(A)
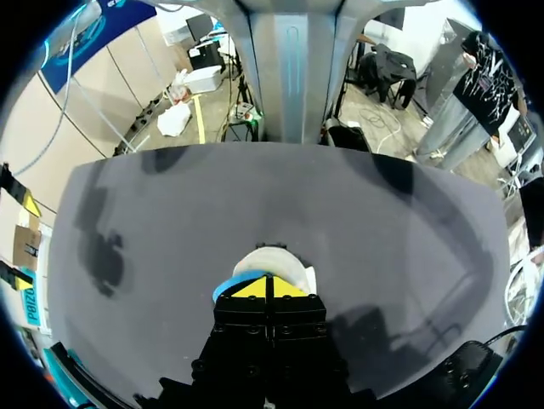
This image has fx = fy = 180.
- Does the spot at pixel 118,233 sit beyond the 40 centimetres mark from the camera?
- No.
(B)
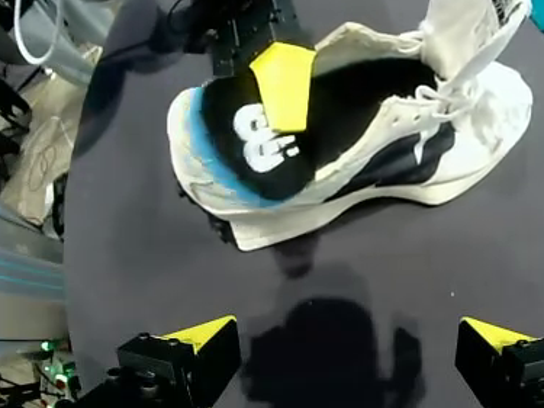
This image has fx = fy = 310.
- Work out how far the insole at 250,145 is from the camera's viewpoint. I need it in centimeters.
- 12.8 centimetres.
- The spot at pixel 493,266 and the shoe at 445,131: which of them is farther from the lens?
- The spot at pixel 493,266.
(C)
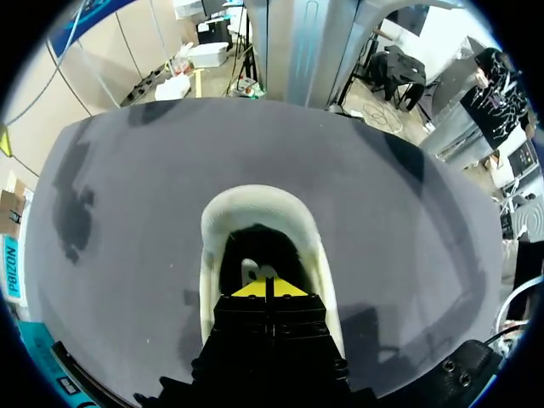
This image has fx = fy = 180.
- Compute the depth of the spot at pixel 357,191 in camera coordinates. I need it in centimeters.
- 19.7 centimetres.
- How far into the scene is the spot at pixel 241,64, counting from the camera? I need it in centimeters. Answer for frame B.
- 14.0 centimetres.
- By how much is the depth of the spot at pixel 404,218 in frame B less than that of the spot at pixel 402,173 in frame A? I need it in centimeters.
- 3.5 centimetres.
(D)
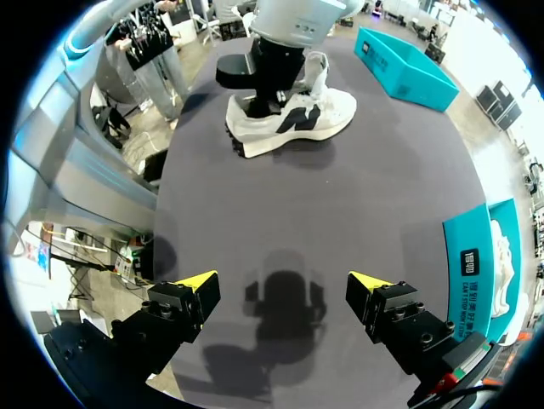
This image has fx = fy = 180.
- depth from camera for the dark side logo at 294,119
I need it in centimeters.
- 28.7 centimetres.
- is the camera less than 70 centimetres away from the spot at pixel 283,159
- Yes.
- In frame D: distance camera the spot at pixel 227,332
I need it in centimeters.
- 25.2 centimetres.
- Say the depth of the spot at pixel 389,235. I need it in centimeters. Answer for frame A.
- 22.0 centimetres.
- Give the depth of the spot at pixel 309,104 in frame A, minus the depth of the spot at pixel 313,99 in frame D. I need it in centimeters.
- 21.4 centimetres.
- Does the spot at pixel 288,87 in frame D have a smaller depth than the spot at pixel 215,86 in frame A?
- Yes.
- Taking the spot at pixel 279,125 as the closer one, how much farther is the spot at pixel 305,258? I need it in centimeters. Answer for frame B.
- 9.9 centimetres.
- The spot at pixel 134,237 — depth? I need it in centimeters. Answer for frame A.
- 24.9 centimetres.
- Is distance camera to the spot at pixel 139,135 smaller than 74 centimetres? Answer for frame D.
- No.
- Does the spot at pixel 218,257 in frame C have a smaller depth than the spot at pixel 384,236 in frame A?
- Yes.
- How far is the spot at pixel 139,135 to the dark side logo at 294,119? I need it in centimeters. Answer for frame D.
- 210.2 centimetres.
